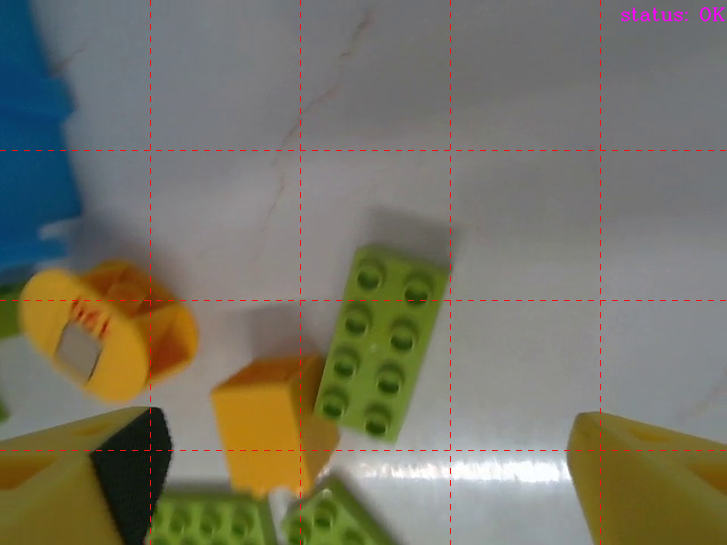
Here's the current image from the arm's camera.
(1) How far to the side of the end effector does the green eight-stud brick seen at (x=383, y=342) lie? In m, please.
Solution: 0.005 meters to the right.
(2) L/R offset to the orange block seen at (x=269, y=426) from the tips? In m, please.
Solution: 0.033 meters to the left.
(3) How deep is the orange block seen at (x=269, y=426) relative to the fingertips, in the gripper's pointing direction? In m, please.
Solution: About 0.043 meters.
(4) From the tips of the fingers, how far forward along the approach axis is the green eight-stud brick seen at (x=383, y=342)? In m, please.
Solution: About 0.055 meters.
